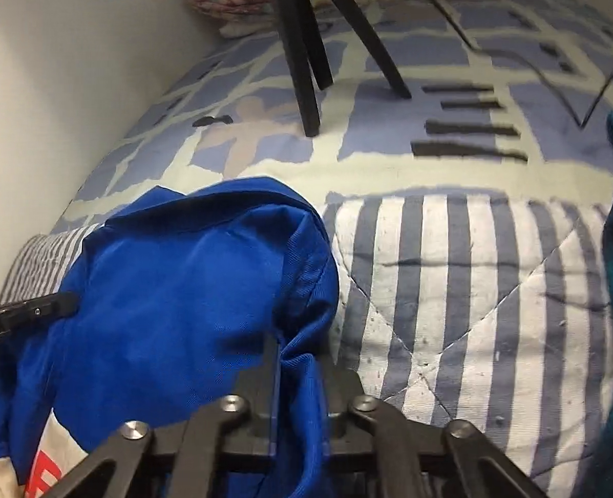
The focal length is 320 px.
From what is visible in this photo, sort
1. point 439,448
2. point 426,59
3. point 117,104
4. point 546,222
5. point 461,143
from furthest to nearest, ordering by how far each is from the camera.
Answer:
point 117,104 → point 426,59 → point 461,143 → point 546,222 → point 439,448

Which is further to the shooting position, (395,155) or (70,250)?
(70,250)

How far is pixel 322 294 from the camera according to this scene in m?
0.115

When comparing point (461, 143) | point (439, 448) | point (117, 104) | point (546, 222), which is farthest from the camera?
point (117, 104)

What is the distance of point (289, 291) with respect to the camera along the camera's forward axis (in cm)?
11.5

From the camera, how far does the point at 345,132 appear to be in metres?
0.223

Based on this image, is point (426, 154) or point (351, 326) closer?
point (351, 326)

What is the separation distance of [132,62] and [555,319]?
0.751 m

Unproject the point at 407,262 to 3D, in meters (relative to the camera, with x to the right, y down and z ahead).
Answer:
(0.045, 0.006, 0.136)

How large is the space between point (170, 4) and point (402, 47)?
0.652 metres

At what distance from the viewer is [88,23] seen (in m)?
0.392

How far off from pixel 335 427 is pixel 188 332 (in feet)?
0.272

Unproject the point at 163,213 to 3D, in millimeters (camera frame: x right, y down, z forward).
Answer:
(-80, -20, 166)

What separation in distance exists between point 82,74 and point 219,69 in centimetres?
27.0

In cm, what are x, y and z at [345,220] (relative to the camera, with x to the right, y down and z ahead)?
(2.0, -1.5, 16.1)

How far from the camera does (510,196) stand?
0.467 ft

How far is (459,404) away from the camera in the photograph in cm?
9.3

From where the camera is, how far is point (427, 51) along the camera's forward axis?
0.278 metres

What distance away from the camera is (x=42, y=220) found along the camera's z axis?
1.243 ft

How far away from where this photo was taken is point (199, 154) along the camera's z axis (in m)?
0.293

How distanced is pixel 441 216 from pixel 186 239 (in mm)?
129

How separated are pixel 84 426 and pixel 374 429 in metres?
0.159

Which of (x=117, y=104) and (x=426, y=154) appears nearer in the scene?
(x=426, y=154)
